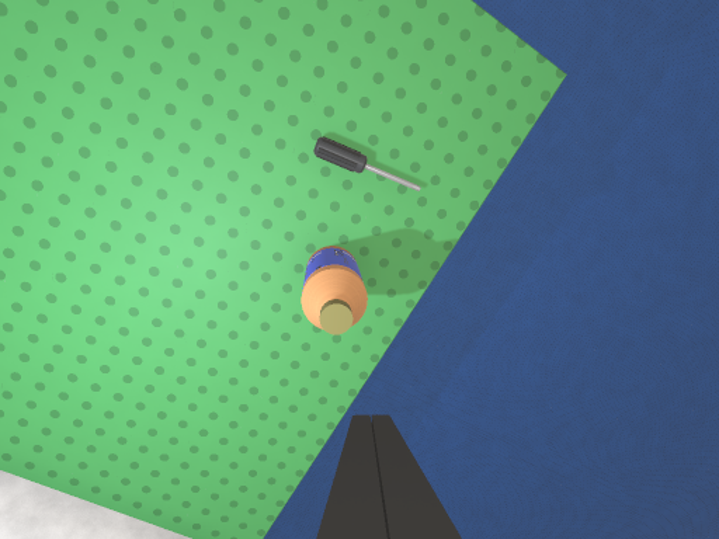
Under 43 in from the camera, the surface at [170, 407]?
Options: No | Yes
Yes

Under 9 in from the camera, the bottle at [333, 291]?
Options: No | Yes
No

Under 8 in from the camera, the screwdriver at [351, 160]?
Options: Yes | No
No

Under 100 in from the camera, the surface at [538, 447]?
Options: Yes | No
Yes

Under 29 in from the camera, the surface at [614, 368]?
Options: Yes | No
No

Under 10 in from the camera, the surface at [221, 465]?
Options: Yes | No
No

